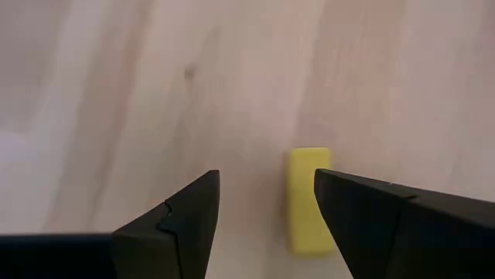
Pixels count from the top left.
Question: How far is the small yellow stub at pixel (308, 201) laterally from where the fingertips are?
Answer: Right 21mm.

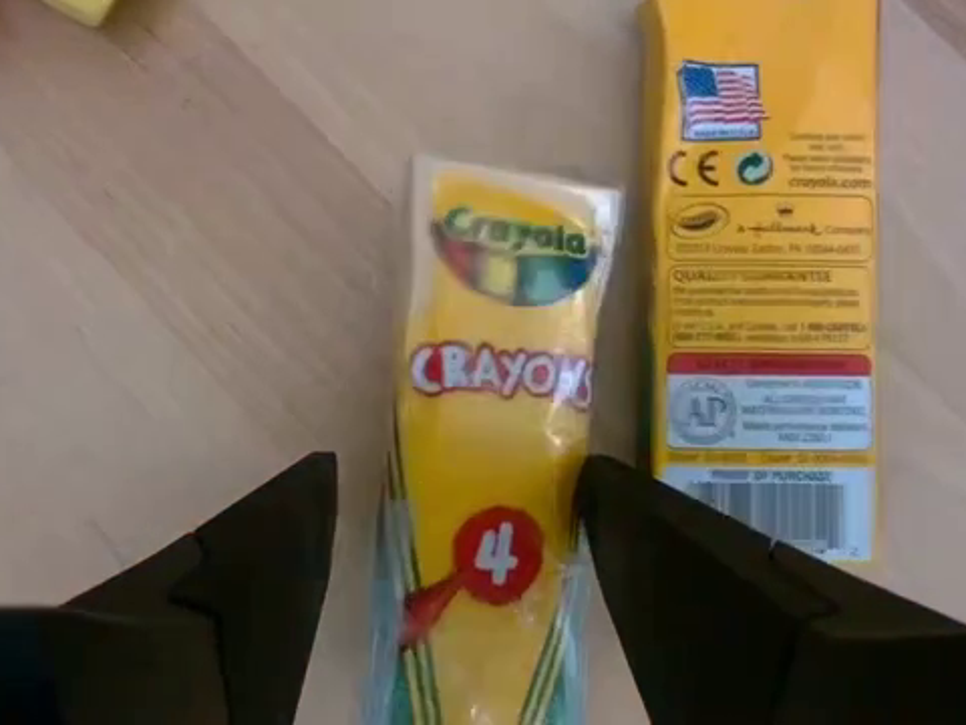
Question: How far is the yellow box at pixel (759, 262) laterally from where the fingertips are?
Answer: Right 49mm.

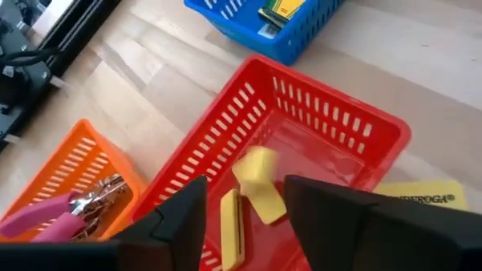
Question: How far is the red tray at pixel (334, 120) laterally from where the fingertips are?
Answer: Right 64mm.

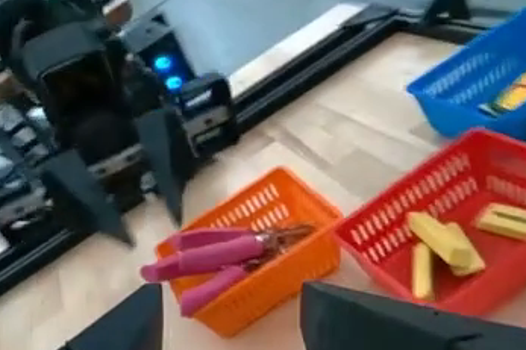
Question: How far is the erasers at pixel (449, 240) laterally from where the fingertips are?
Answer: Right 181mm.

